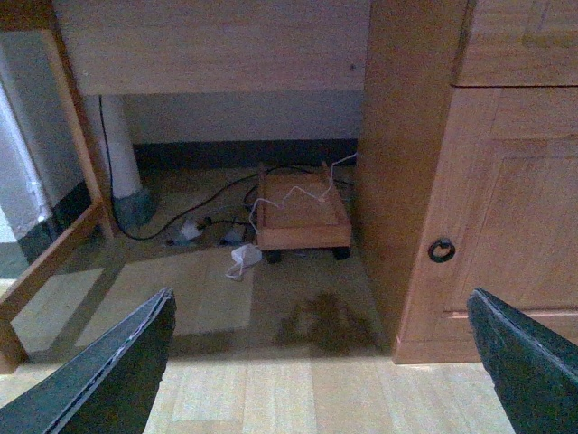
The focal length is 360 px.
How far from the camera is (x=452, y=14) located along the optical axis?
1.429 feet

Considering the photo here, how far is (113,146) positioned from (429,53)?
91.0cm

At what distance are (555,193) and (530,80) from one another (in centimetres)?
18.0

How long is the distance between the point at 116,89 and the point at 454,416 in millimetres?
1010

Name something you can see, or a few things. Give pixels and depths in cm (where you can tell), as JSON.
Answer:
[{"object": "small wheeled wooden stand", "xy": [300, 217], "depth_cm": 109.2}, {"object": "ring handle", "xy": [440, 249]}]

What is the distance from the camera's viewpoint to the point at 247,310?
83.4 centimetres

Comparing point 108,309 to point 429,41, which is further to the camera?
point 108,309

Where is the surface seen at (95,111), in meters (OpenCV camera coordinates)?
(-0.525, -0.296, 0.965)

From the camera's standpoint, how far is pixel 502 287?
59.8 centimetres

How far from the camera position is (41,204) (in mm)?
970

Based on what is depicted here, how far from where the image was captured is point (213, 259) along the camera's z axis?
3.282 ft

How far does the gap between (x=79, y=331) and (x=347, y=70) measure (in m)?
0.86

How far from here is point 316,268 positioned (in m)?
0.95

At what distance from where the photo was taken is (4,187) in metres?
0.87

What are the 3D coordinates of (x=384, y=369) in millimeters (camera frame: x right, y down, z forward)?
(183, 286, 691)

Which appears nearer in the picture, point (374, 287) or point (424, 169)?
point (424, 169)

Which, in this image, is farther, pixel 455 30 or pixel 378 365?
pixel 378 365

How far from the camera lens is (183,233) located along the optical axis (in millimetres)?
1111
